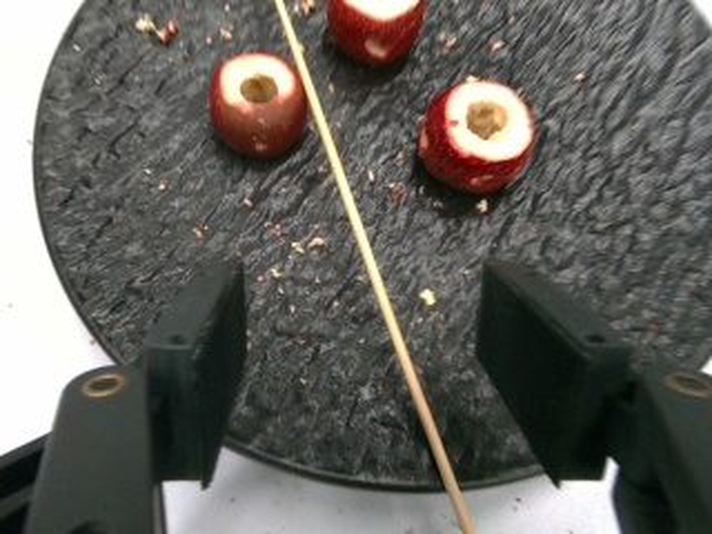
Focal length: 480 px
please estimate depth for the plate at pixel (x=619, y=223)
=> 5.8 inches
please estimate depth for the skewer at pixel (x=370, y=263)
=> 5.4 inches
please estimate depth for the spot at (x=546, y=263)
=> 5.6 inches
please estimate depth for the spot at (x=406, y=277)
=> 5.5 inches
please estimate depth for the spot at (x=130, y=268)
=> 4.8 inches
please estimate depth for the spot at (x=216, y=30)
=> 6.2 inches
